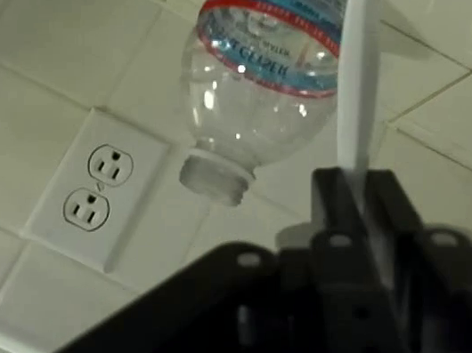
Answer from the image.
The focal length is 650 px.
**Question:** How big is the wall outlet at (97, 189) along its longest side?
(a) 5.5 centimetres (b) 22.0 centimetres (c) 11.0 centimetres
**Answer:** c

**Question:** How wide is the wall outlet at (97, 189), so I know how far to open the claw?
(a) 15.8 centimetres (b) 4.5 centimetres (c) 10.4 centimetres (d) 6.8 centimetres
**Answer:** d

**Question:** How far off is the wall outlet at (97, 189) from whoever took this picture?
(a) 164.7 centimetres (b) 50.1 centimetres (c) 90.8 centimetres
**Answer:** b

